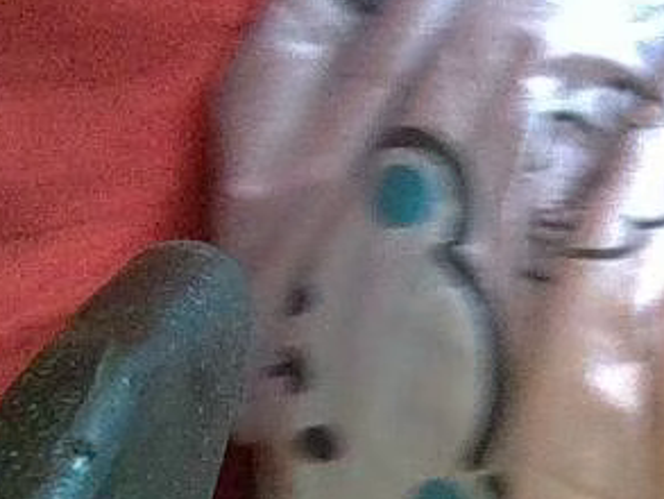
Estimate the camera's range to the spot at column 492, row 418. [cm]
Depth: 35.8cm.
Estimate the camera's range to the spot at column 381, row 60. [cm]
Depth: 38.3cm.
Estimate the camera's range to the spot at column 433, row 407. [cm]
Depth: 36.9cm.
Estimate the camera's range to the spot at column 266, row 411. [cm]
Depth: 42.4cm.
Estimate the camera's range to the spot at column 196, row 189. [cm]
Depth: 40.5cm.
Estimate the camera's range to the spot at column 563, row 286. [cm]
Depth: 34.7cm.
